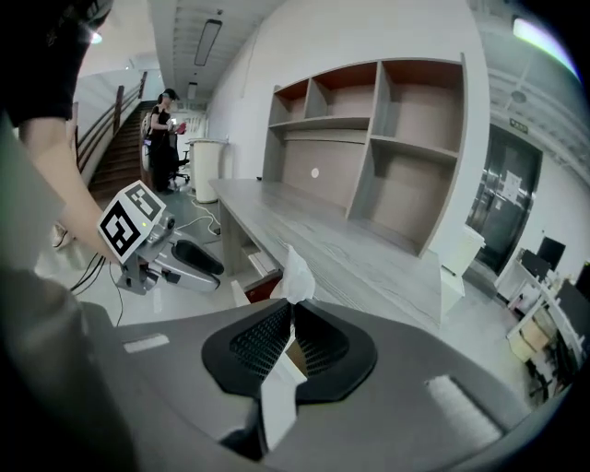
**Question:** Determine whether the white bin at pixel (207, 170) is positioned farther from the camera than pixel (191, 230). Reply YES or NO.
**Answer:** YES

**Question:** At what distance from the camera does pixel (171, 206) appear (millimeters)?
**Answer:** around 1311 millimeters

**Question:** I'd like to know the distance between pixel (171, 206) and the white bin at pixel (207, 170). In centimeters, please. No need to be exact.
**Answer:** around 61 centimeters

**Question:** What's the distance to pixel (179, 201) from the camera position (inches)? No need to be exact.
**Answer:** around 57 inches

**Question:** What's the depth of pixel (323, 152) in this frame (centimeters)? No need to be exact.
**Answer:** around 62 centimeters

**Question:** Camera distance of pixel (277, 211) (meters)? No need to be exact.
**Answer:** around 0.41 meters

